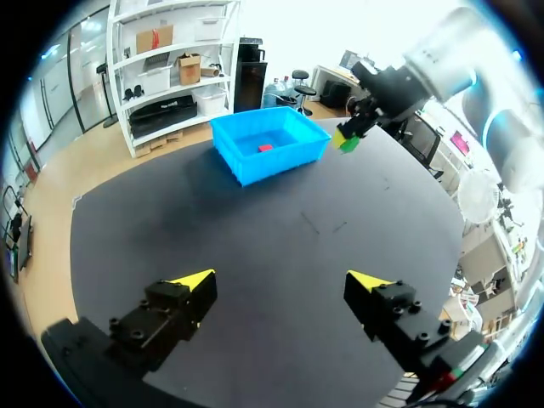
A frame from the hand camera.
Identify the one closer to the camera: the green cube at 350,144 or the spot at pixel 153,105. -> the green cube at 350,144
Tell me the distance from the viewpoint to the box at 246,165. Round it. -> 0.29 m
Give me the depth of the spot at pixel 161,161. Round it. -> 0.34 m
